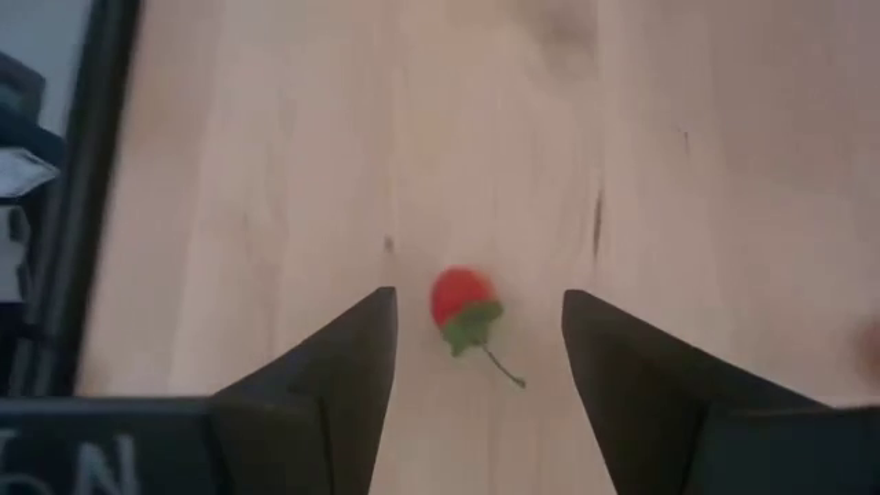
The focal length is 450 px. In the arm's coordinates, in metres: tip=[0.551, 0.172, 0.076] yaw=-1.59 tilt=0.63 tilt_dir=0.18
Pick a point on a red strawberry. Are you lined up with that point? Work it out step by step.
Red strawberry: at (462, 294)
Going straight down, the gripper lands at: (494, 341)
Gap right in the image ≈ -0.011 m
Gap up in the image ≈ 0.017 m
Image right, in the arm's axes = (cos(yaw), sin(yaw)) = (cos(-1.59), sin(-1.59)) = (-0.019, -1.000)
Image up, in the arm's axes = (-sin(yaw), cos(yaw)) = (1.000, -0.019)
Move = gap right * image right + gap up * image up = -0.011 * (-0.019, -1.000) + 0.017 * (1.000, -0.019) = (0.017, 0.011) m
Target = tip + move = (0.551, 0.172) + (0.017, 0.011) = (0.568, 0.183) m
Length of the move = sqrt(0.017^2 + 0.011^2) = 0.02025 m
Lined up (within 0.02 m)? 0.02025 >= 0.02, so no
